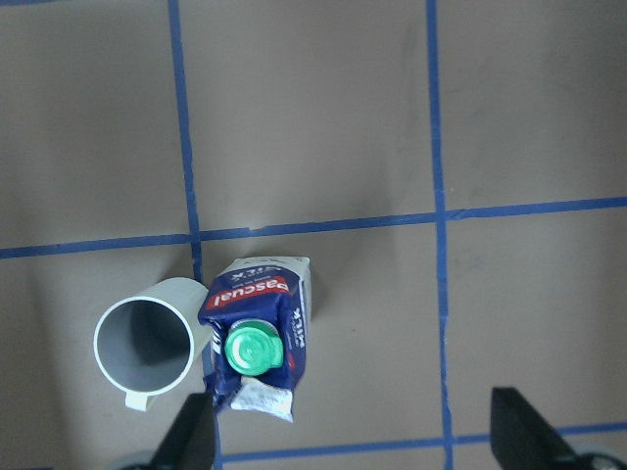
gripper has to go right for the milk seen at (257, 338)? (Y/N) N.
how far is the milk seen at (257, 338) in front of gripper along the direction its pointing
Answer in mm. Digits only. 105
